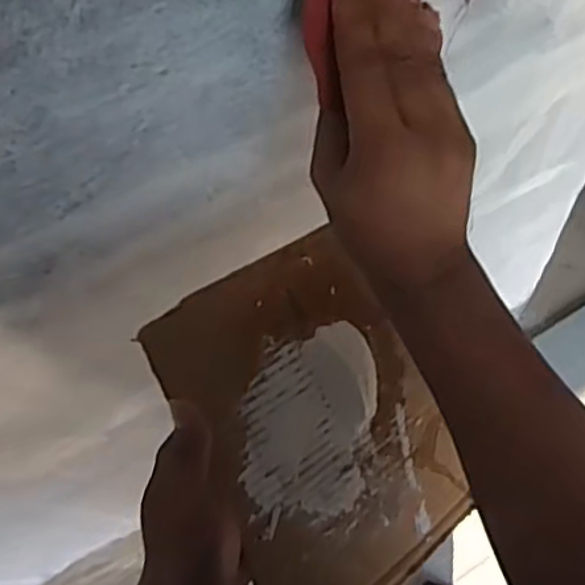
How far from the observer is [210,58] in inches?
14.40

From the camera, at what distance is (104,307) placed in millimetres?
512

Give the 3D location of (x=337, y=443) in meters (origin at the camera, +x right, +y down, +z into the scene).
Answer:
(0.029, 0.096, 0.491)

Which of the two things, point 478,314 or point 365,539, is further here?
point 365,539

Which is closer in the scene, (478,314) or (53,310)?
(478,314)

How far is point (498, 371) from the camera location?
0.40 meters

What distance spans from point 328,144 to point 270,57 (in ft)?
0.18

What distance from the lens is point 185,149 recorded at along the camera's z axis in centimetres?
41.2

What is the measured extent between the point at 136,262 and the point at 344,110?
197 millimetres

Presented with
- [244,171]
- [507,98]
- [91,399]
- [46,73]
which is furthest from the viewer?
[91,399]

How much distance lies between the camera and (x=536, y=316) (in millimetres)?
1552

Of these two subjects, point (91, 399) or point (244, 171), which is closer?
point (244, 171)

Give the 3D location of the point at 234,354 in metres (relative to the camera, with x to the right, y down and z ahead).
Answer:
(-0.034, 0.036, 0.451)

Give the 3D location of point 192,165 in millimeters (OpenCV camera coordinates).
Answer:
(-56, -71, 427)

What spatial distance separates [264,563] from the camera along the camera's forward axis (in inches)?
18.12

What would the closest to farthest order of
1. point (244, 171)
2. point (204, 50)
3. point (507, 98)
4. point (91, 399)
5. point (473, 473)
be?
point (204, 50), point (473, 473), point (244, 171), point (507, 98), point (91, 399)

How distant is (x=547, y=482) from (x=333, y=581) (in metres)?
0.17

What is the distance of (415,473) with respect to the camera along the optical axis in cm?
53.1

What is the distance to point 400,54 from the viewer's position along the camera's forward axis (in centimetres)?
35.1

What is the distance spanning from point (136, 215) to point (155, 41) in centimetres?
12.9

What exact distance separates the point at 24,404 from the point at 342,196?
1.025 ft

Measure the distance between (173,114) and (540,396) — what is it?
239 millimetres

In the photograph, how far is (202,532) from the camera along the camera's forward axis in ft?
1.35
